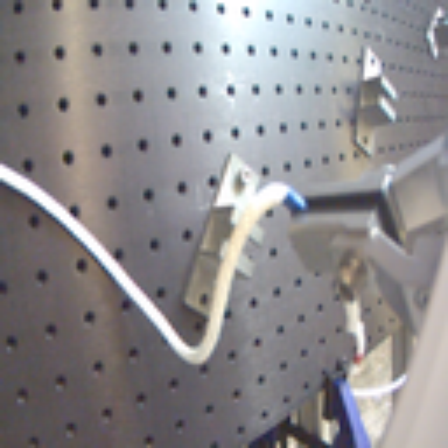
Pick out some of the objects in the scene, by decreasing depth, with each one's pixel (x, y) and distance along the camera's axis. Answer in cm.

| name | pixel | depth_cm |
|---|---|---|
| metal clip bracket | [379, 96] | 35.2 |
| blue plastic object | [341, 404] | 31.9 |
| metal clip bracket | [239, 183] | 27.0 |

